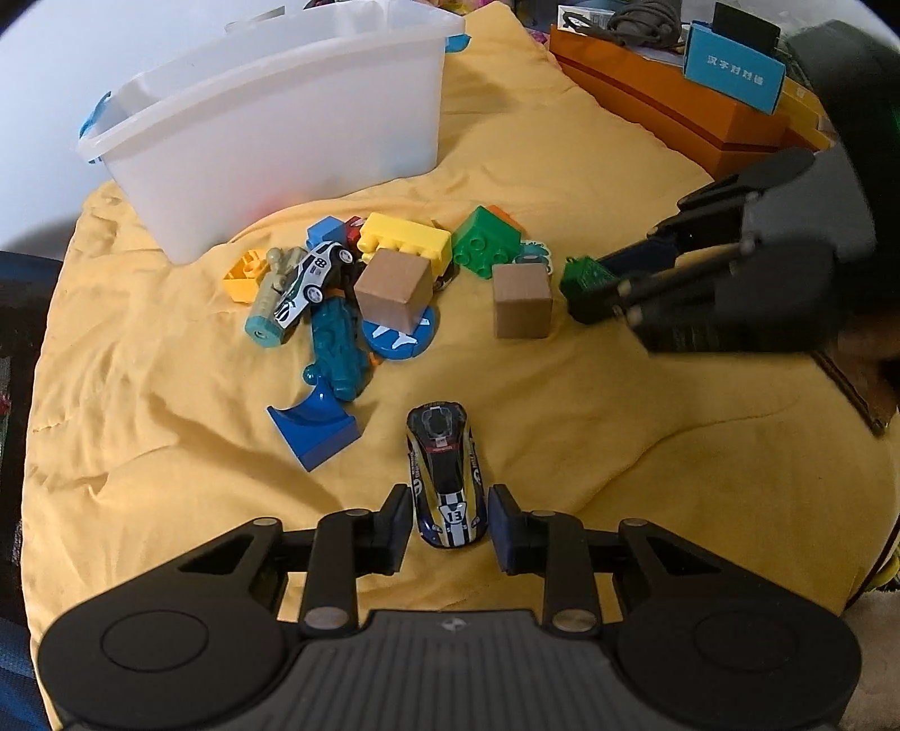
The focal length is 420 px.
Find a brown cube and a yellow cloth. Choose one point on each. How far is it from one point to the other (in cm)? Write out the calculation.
Brown cube: pixel (522, 299), depth ≈ 19.5 cm
Yellow cloth: pixel (169, 405), depth ≈ 19.6 cm
Difference in the image plane ≈ 19.8 cm
Depth difference = 19.6 - 19.5 = 0.1 cm
Distance = √(difference in the image plane² + depth difference²) = √(19.8² + 0.1²) = 19.8 cm
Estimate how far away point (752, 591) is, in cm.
5.7
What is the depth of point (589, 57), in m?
0.361
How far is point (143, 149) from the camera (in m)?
0.168
